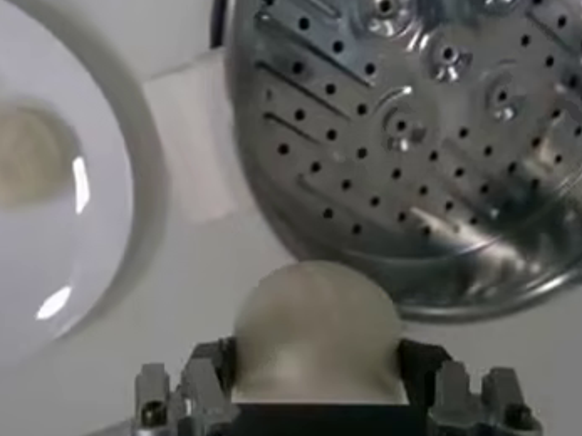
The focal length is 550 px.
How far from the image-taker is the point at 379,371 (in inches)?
8.60

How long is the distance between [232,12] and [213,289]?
0.977 feet

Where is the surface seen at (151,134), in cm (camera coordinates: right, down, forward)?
(-11.7, -7.0, 46.2)

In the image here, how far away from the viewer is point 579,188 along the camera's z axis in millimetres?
377

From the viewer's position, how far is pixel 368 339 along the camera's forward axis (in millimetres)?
223

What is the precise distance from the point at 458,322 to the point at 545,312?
0.28 m

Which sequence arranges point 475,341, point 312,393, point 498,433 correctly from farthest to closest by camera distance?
point 475,341 → point 312,393 → point 498,433

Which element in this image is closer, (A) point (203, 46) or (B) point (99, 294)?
(A) point (203, 46)

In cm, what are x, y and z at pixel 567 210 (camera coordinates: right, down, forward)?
(18.8, -0.5, 37.1)

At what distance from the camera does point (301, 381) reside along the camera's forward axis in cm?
21.2

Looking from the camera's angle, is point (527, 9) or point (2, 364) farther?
point (2, 364)

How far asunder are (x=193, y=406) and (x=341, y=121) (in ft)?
0.74

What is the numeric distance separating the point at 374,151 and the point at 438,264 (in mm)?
92

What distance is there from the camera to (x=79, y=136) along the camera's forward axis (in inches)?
17.33

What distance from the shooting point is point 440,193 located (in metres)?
0.38

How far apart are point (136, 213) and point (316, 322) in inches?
11.92

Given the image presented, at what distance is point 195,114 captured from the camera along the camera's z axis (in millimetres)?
324

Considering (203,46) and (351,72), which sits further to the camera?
(203,46)

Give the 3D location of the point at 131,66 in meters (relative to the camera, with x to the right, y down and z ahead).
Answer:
(-0.127, -0.121, 0.439)

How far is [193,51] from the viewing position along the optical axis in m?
0.45

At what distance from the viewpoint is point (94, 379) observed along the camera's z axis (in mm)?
535

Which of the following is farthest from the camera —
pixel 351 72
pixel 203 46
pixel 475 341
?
pixel 475 341

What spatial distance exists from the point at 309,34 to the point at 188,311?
31.1 cm
